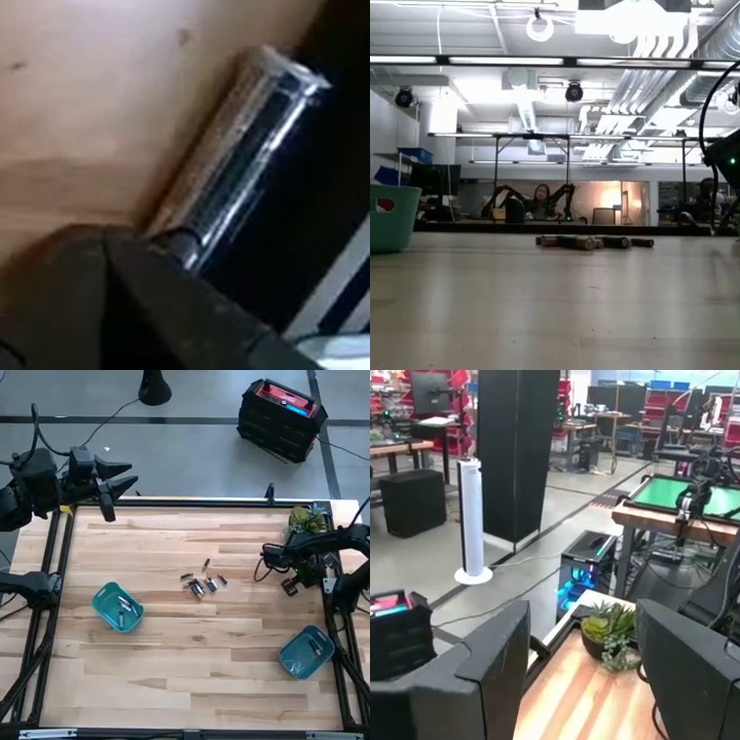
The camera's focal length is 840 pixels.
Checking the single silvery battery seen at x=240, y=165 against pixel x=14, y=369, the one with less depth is pixel x=14, y=369.
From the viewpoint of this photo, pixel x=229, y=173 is 113 millimetres away.
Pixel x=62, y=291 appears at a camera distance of 84 millimetres.
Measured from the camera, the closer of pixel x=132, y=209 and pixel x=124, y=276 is pixel x=124, y=276.
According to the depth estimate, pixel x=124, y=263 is 94 millimetres from the camera.
